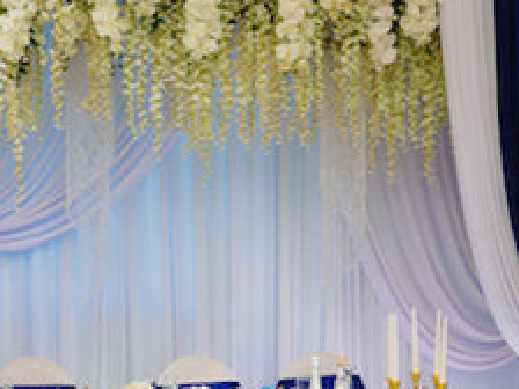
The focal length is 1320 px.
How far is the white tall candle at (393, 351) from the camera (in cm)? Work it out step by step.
Opposite edges: (392, 313), (392, 381)
Physical size ≈ 25.5 cm
Size in pixels = 381 - 313 = 68 px
Depth = focal length * physical size / size in pixels = 1320 * 25.5 / 68 = 495.0 cm
